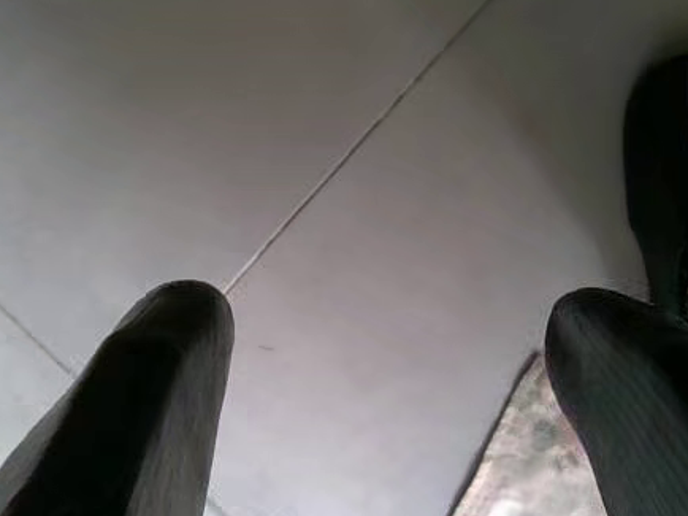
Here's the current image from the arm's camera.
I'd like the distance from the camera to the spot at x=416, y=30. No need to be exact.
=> approx. 43 centimetres
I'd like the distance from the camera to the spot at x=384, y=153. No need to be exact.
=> approx. 44 centimetres
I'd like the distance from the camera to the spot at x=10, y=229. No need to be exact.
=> approx. 48 centimetres
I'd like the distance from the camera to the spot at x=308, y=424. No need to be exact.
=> approx. 46 centimetres
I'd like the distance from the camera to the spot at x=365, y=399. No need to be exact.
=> approx. 46 centimetres
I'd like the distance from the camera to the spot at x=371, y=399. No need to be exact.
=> approx. 45 centimetres
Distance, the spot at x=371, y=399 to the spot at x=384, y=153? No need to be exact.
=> approx. 17 centimetres
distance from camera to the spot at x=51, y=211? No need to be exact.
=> approx. 47 centimetres
